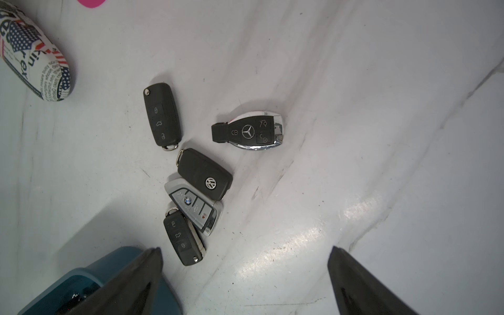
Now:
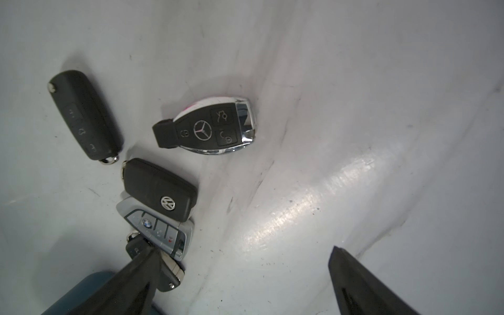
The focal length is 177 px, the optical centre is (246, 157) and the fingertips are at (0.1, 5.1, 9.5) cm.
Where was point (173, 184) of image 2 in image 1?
[217, 169]
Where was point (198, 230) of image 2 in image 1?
[225, 212]
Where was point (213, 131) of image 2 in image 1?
[255, 132]
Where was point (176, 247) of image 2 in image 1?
[206, 224]
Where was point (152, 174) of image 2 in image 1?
[203, 159]
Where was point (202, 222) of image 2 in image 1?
[230, 206]
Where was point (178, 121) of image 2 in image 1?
[232, 123]
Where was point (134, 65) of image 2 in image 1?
[204, 85]
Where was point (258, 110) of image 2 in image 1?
[286, 123]
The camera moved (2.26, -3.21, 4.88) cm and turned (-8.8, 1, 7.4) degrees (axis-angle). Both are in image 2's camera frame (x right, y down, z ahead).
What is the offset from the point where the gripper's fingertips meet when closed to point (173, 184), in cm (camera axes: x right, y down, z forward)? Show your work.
Match in image 1: (217, 169)
Lens distortion: small
Corrected for the turn = (217, 169) rotated by (8.8, -1, -7.4) degrees = (214, 146)
Disparity in x = 214 - 173 = 41 px
Pixels from centre = 214 - 246 = -32 px
Depth = (focal length * move right - pixels from centre * move ahead) / disparity = (177 * 2.26 - (-32) * 4.88) / 41 = (400.02 - (-156.16)) / 41 = 556.18 / 41 = 13.6 cm
Right of the camera: about -5.6 cm
Down from the camera: about 1.9 cm
From the fingertips = (right, down, depth) - fingertips = (-5.6, 1.9, 13.6) - (0.1, 5.1, 9.5) = (-5.7, -3.2, 4.1) cm
Between the fingers? no
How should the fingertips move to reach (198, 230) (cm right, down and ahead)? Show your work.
Match in image 1: (225, 212)
Lens distortion: small
Corrected for the turn = (225, 212) rotated by (8.8, -1, -7.4) degrees = (228, 186)
Disparity in y = 186 - 230 = -44 px
Pixels from centre = 186 - 157 = 29 px
Depth = (focal length * move down - pixels from centre * move ahead) / disparity = (177 * (-3.21) - 29 * 4.88) / (-44) = (-568.17 - 141.52) / (-44) = -709.69 / (-44) = 16.1 cm
Right of the camera: about -4.4 cm
Down from the camera: about 6.2 cm
From the fingertips = (right, down, depth) - fingertips = (-4.4, 6.2, 16.1) - (0.1, 5.1, 9.5) = (-4.5, 1.1, 6.6) cm
Between the fingers? no
